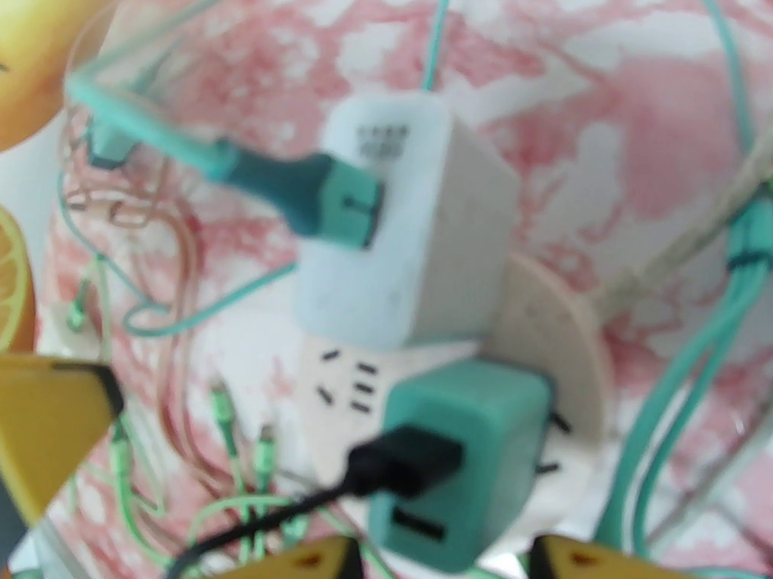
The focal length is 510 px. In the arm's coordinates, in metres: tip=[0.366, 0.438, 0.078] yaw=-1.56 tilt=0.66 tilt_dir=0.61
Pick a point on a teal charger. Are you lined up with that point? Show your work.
Teal charger: at (462, 462)
Where the gripper would land if it went straight down: (463, 560)
Offset right in the picture ≈ 0.001 m
Offset up in the picture ≈ 0.022 m
Picture right, in the arm's axes = (cos(yaw), sin(yaw)) = (cos(-1.56), sin(-1.56)) = (0.011, -1.000)
Picture up, in the arm's axes = (-sin(yaw), cos(yaw)) = (1.000, 0.011)
Move = offset right × picture right + offset up × picture up = 0.001 × (0.011, -1.000) + 0.022 × (1.000, 0.011) = (0.022, -0.001) m
Goal = tip + move = (0.366, 0.438) + (0.022, -0.001) = (0.388, 0.437) m
Length of the move = √(0.022² + (-0.001)²) = 0.022 m
Lined up (within 0.02 m)? 0.022 ≥ 0.02, so no
